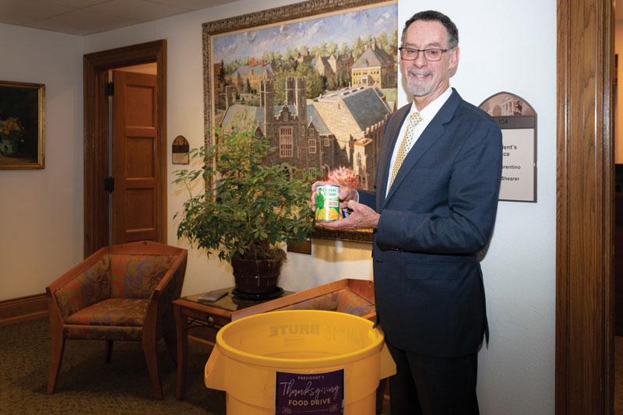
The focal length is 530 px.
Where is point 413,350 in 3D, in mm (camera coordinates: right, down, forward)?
(303, 427, 1594)

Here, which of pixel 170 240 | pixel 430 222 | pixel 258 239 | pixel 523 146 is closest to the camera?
pixel 430 222

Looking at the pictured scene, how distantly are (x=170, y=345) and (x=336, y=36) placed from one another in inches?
89.9

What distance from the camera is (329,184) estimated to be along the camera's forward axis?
159 centimetres

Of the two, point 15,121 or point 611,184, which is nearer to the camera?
point 611,184

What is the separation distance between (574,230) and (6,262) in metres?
4.58

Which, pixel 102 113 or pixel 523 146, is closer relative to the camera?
pixel 523 146

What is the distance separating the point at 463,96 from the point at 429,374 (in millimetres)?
985

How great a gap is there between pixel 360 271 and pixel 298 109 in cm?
115

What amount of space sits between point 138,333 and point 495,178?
237 centimetres

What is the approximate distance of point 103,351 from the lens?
12.9 feet

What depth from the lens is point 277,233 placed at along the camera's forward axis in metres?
2.78

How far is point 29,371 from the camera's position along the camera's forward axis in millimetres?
3520

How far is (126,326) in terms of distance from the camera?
123 inches

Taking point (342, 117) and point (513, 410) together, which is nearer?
point (513, 410)

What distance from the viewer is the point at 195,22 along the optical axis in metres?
4.15

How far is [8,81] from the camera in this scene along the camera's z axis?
4590 mm

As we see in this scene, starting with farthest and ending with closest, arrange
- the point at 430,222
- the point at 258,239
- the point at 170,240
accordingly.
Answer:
the point at 170,240 → the point at 258,239 → the point at 430,222

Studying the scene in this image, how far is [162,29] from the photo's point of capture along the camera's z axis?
437 centimetres

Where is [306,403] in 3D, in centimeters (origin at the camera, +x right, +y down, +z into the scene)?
(-1, 47, 127)

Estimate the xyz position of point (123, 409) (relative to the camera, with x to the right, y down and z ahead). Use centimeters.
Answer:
(-105, 112, 298)

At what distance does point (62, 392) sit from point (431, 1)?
2.97m

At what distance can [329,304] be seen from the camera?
242cm
